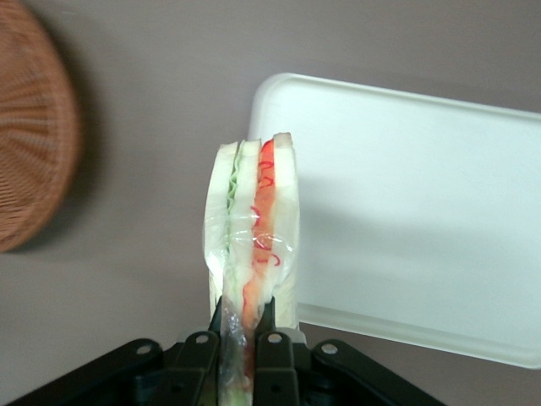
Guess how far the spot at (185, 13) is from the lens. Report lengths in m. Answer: approximately 0.338 metres
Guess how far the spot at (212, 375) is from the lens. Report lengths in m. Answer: approximately 0.102 metres
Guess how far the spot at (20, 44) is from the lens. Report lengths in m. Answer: approximately 0.341 metres
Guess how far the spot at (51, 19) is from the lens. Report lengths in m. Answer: approximately 0.349 metres
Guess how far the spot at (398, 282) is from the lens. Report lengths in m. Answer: approximately 0.367 metres
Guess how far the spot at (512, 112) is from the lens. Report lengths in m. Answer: approximately 0.323 metres
